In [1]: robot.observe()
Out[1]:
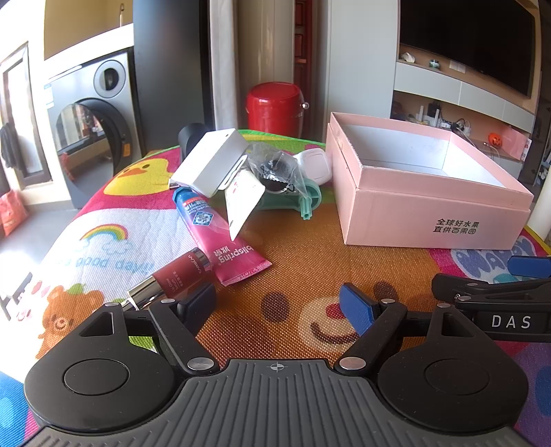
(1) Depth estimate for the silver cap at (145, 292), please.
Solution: 13.7 cm
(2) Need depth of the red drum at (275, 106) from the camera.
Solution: 97.0 cm
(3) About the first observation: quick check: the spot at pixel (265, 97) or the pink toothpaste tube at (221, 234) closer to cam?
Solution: the pink toothpaste tube at (221, 234)
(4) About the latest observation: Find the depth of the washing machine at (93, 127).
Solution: 88.1 cm
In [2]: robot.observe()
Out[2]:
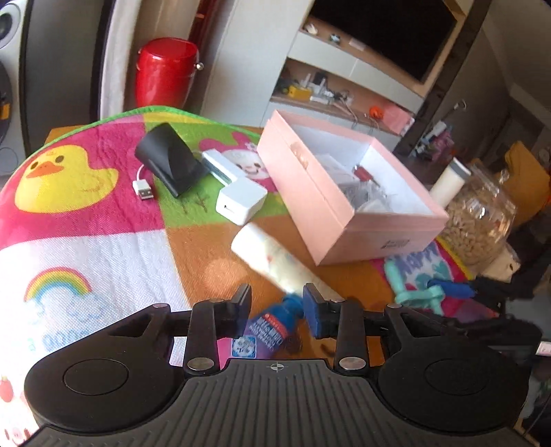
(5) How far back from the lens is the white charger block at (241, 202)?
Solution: 22.9 cm
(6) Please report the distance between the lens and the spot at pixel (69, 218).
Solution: 16.4 cm
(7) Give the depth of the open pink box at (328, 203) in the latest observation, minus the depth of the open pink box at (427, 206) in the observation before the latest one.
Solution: 4.7 cm
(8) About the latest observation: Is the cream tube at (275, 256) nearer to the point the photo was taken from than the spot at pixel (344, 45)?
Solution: yes
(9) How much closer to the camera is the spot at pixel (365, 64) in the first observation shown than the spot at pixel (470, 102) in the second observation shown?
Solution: 135.6 cm
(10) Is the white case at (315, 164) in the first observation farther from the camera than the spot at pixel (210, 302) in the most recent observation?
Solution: yes
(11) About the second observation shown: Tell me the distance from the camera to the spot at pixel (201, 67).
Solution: 86.5 cm
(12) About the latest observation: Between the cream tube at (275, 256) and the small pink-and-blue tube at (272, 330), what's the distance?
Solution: 6.2 cm
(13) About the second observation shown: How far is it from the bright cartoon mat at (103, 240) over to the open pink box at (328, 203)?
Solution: 18.7 cm
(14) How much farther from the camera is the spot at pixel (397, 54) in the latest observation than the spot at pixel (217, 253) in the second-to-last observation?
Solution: 155.4 cm
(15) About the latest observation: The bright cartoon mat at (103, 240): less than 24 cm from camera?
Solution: yes
